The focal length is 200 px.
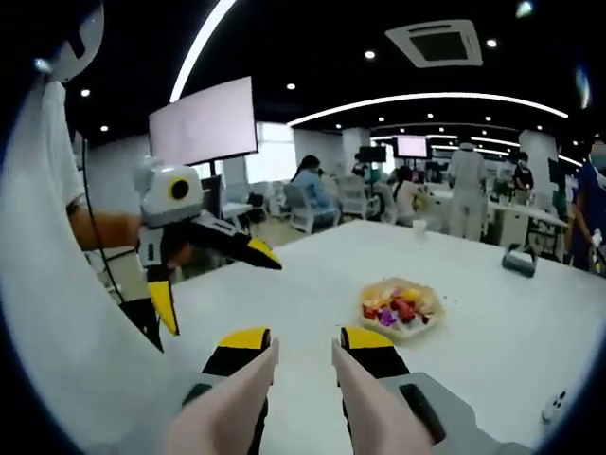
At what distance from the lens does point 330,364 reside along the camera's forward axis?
304 mm

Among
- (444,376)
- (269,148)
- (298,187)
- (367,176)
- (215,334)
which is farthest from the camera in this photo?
(269,148)

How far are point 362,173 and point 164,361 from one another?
4335 mm

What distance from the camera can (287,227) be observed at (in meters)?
4.174

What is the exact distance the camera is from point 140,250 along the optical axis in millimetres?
156

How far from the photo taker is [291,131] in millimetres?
5572

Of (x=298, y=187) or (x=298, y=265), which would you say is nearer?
(x=298, y=265)

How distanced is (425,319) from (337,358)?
0.377 m

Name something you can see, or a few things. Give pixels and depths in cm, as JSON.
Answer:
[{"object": "container", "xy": [398, 305], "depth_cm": 39.9}]

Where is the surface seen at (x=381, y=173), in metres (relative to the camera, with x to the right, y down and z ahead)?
(1.533, -1.249, 3.787)

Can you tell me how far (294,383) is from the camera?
26.8 centimetres

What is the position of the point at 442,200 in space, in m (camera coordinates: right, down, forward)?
(1.790, -0.451, 2.171)

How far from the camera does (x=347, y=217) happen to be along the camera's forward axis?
271.6 cm

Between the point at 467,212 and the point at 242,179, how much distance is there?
4835 mm

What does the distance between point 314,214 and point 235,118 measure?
55.84 inches

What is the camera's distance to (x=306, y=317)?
44.0cm

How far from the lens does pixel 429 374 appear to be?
234mm

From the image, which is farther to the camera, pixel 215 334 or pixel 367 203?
pixel 367 203
